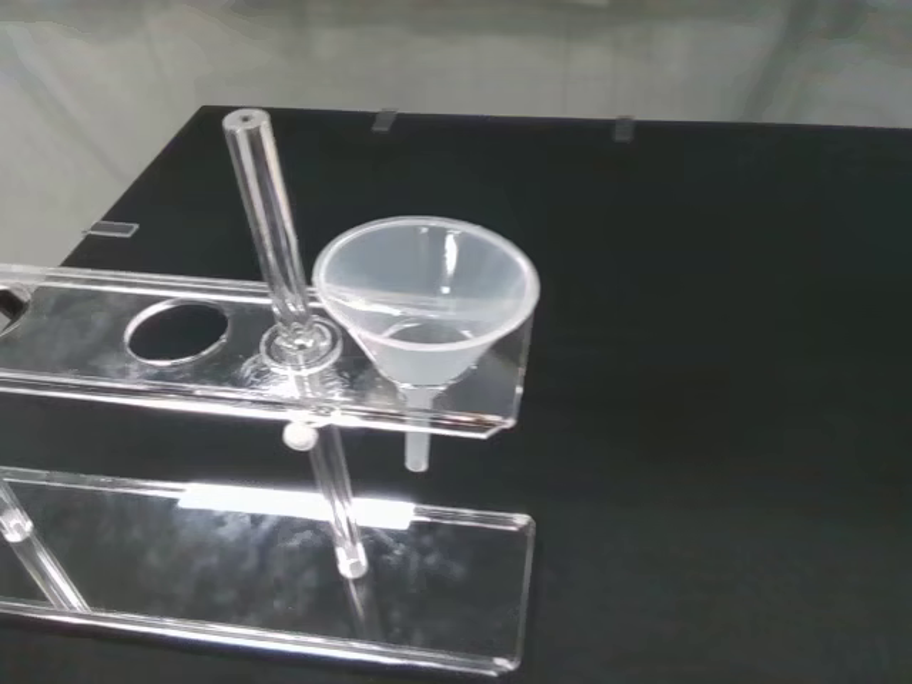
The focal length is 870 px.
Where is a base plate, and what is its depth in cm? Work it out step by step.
Position in the image: (217, 563)
Edge pixels: (10, 542), (526, 596)
Size in the image = √((526 − 10)² + (596 − 542)²) = 519 px
Physical size ≈ 31.1 cm
Distance from the camera = focal length × physical size ÷ size in the image = 870 × 31.1 ÷ 519 = 52.1 cm
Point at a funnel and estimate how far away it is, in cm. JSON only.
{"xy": [425, 291], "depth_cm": 37.6}
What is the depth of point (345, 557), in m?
0.48
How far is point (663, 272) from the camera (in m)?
0.70
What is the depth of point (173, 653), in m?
0.47
